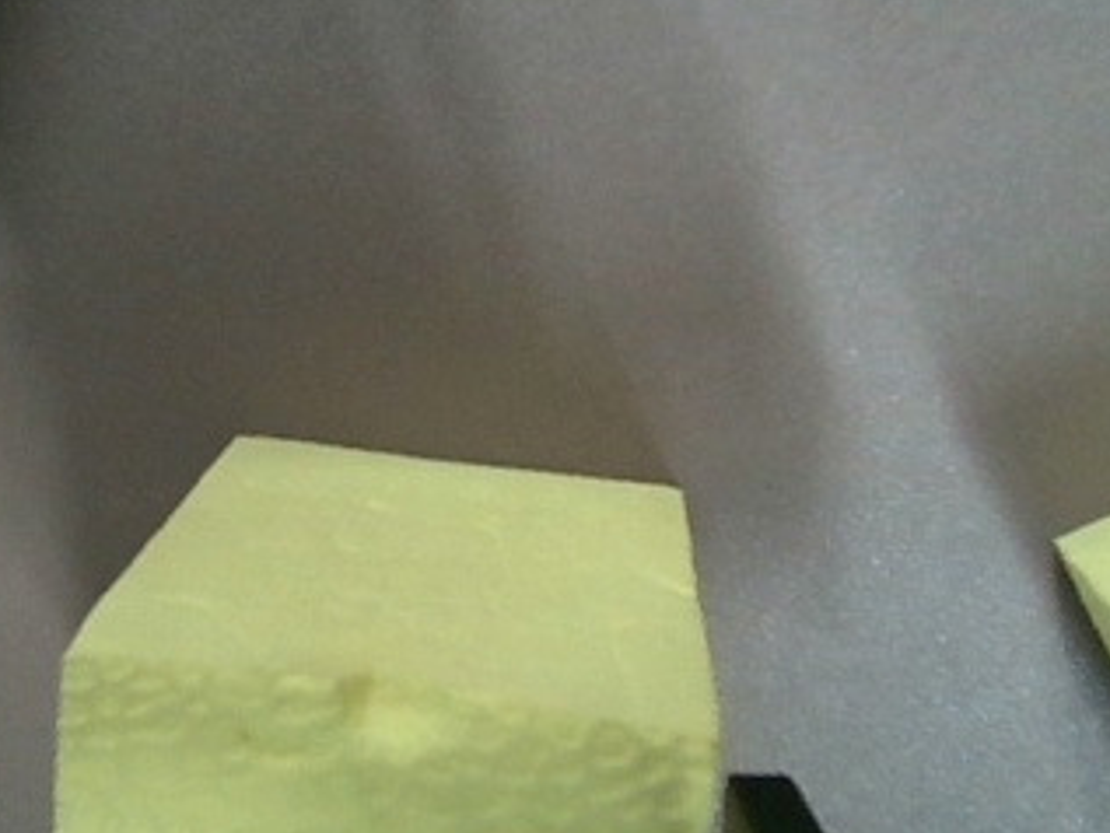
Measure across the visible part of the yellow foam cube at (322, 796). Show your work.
Actual size: about 5.8 cm
Endpoints: (57, 796), (712, 796)
Apparent size = 712 - 57 = 655 px
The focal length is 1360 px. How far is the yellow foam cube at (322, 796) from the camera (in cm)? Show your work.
Depth = focal length * actual size / apparent size = 1360 * 5.8 / 655 = 12.0 cm
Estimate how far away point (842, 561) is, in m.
0.174
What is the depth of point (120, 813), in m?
0.121
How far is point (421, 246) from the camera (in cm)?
17.2
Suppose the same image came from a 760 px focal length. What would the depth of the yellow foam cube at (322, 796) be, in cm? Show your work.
Depth = focal length * actual size / apparent size = 760 * 5.8 / 655 = 6.7 cm
